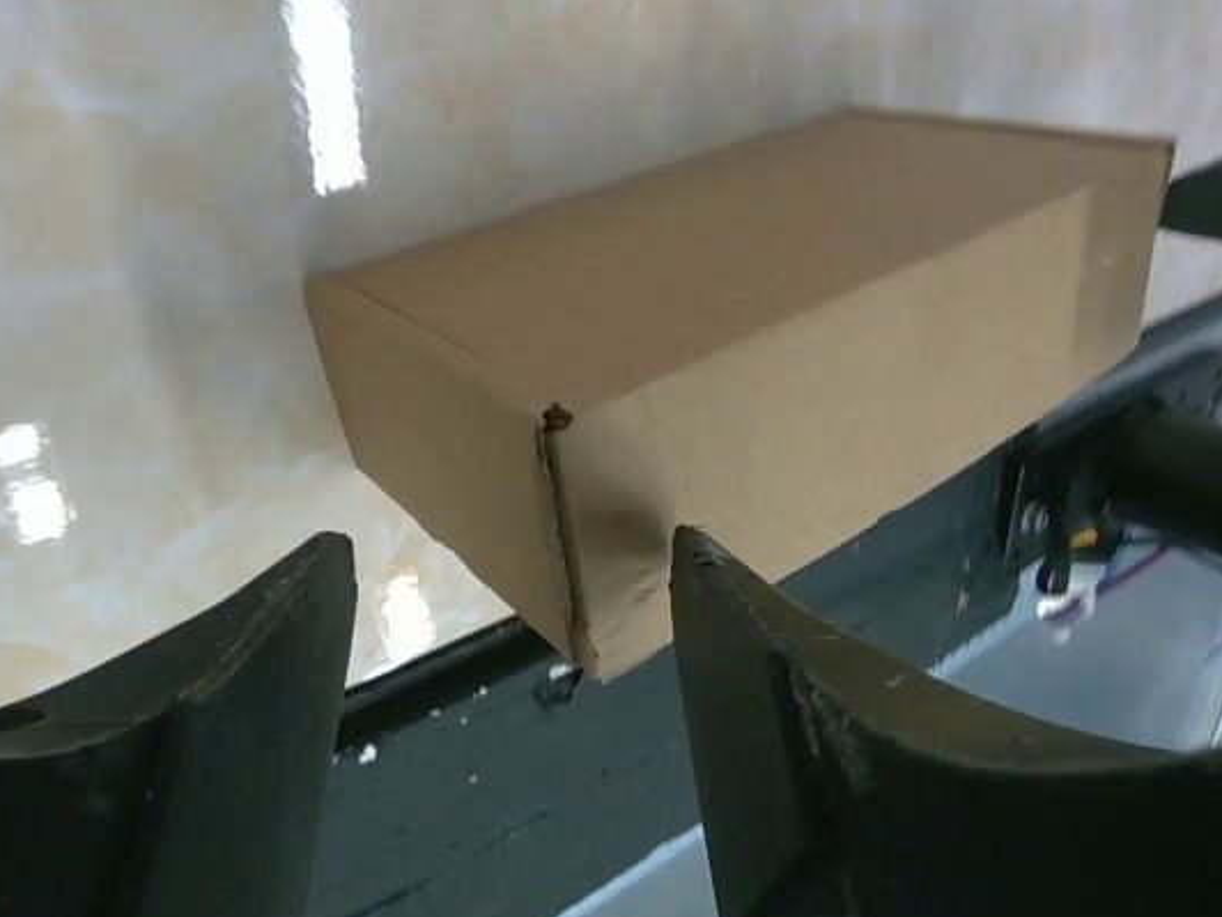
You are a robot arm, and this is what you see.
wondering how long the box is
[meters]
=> 0.188
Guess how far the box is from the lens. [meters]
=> 0.150
